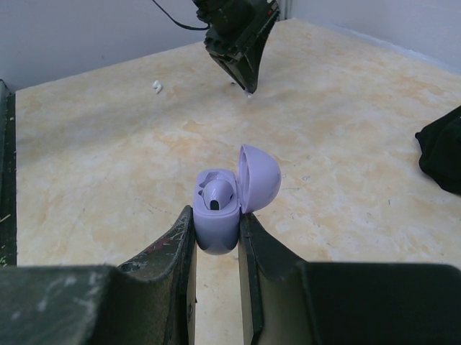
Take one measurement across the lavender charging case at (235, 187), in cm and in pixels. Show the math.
Physical size ~ 4.7 cm
Edges: (196, 235), (264, 152)
Size in pixels = sqrt((264 - 196)**2 + (235 - 152)**2) = 107 px
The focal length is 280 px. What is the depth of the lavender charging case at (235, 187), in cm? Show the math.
Distance = focal length * physical size / size in pixels = 280 * 4.7 / 107 = 12.3 cm
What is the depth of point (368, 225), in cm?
28.0
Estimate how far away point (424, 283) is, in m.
0.033
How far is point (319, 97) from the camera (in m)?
0.463
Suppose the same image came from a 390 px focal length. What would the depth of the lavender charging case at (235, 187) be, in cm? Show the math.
Distance = focal length * physical size / size in pixels = 390 * 4.7 / 107 = 17.1 cm
